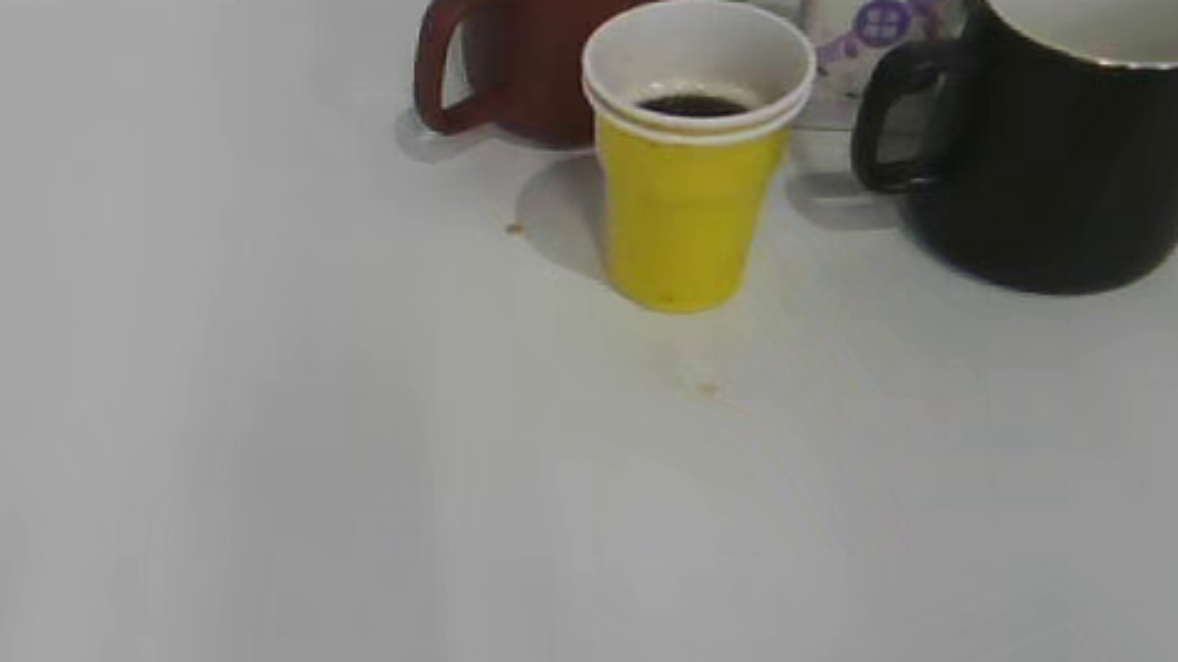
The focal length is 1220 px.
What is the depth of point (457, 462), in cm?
38.2
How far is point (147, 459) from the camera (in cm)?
39.2
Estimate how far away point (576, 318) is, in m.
0.423
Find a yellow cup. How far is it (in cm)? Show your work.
Position in the image: (685, 177)
Opposite edges: (698, 1), (698, 308)
Apparent size = 308 - 1 = 307 px
Physical size: about 10.1 cm
Distance = focal length * physical size / apparent size = 1220 * 10.1 / 307 = 40.1 cm
